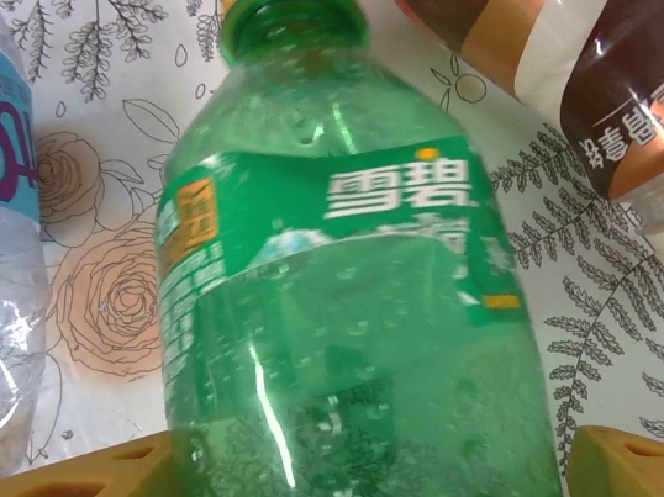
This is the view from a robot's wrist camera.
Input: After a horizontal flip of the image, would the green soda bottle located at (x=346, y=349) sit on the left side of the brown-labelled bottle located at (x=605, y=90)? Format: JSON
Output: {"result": "no"}
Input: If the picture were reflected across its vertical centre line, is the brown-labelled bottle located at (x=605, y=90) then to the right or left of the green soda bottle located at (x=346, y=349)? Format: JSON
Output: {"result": "left"}
